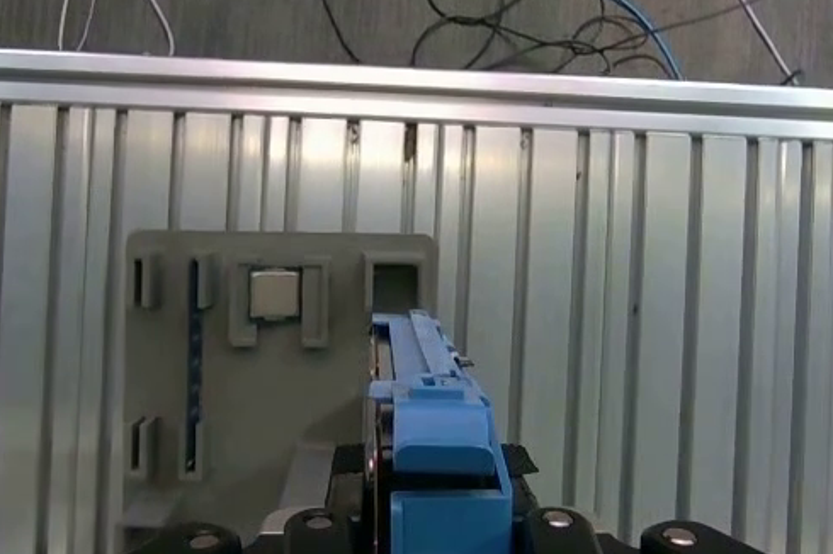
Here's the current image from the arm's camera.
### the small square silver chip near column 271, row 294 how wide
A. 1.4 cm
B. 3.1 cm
B

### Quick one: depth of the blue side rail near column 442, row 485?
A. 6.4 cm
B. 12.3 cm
B

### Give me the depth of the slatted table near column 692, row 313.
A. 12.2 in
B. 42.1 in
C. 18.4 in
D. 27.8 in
C

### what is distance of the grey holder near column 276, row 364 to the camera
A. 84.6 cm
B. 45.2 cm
B

